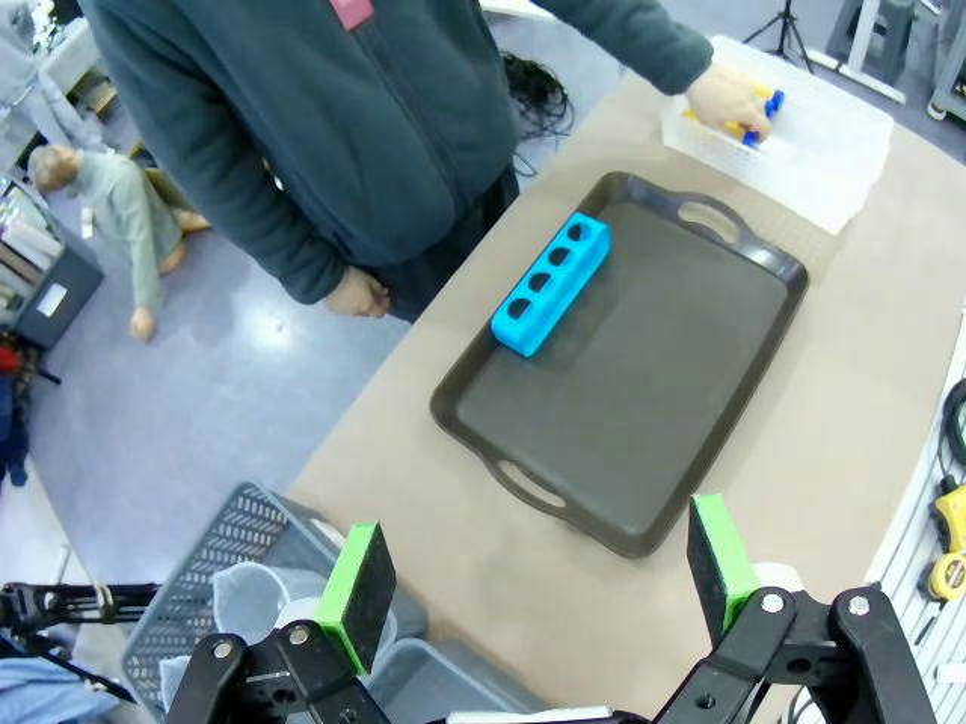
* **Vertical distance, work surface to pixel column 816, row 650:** 47cm
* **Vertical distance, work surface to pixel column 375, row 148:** 16cm
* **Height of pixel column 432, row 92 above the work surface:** 17cm
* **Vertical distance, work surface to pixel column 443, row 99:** 15cm
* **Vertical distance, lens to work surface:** 57cm
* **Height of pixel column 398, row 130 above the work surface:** 16cm
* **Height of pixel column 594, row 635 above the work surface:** 0cm
